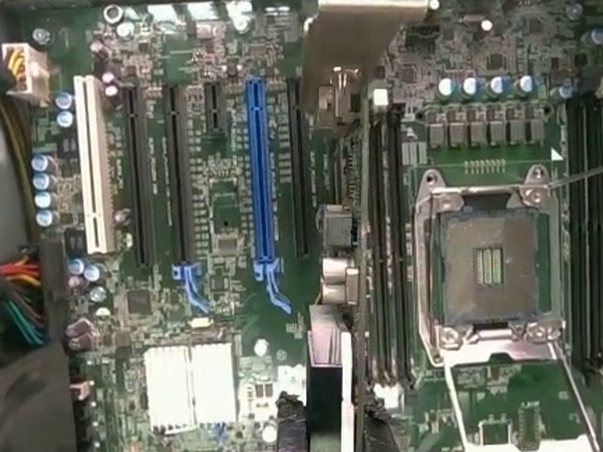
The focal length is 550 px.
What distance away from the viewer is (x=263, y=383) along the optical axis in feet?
0.934

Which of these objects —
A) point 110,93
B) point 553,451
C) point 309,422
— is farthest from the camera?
point 110,93

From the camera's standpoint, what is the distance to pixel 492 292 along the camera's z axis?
284mm

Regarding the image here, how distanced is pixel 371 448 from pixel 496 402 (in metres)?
0.195

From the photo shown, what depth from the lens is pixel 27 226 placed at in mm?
280

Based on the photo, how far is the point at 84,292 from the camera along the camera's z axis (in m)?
0.281

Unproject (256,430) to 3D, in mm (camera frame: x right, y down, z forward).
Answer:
(-24, 108, 285)

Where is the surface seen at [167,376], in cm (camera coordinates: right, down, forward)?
(-6.9, 7.7, 27.9)

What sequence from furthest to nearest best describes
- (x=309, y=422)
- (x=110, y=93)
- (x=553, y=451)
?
1. (x=110, y=93)
2. (x=553, y=451)
3. (x=309, y=422)

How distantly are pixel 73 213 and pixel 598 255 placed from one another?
27.2 cm

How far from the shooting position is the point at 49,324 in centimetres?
26.0

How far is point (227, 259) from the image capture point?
28.3 cm

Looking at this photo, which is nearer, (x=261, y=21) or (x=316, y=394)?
(x=316, y=394)

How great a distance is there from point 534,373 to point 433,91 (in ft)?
0.519

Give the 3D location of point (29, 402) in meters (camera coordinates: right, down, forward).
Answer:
(-0.112, 0.073, 0.222)

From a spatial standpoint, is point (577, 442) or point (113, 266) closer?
point (577, 442)

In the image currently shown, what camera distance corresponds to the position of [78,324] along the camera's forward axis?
276mm

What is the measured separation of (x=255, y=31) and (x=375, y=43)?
0.168 m

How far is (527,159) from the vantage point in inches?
11.20

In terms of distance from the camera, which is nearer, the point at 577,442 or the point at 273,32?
the point at 577,442

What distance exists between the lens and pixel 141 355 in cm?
28.3

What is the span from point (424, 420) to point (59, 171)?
22.9cm

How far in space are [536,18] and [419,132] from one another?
0.084 meters
